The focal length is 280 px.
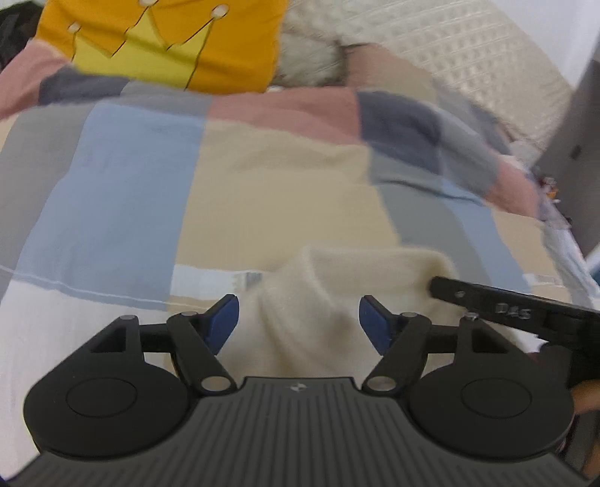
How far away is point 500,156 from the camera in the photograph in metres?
0.490

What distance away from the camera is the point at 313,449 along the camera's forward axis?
0.041 meters

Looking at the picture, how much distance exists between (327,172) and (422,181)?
0.548ft

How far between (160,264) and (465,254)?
1.200ft

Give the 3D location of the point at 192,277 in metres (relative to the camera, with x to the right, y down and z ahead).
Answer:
(-0.083, 0.032, 0.206)

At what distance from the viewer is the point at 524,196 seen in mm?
504

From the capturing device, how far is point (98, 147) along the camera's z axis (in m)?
0.240

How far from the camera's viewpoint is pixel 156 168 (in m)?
0.260

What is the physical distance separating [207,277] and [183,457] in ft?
0.593

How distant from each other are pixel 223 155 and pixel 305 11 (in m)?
0.478

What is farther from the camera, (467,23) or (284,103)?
(467,23)

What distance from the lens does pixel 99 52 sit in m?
0.326

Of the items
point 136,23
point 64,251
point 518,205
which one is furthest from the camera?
point 518,205

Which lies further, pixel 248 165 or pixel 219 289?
pixel 248 165

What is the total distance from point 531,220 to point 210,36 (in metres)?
0.806

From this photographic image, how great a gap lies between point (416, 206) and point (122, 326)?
1.221 feet

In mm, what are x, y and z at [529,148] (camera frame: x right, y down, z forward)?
(918, -348, 807)

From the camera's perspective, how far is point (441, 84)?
23.93 inches

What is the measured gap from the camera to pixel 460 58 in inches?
23.31

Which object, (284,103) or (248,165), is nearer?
(248,165)

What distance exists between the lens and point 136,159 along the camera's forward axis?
0.255 m

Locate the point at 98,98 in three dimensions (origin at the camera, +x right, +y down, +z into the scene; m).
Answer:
(-0.277, -0.188, 0.278)

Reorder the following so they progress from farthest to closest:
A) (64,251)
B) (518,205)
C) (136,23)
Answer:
1. (518,205)
2. (136,23)
3. (64,251)
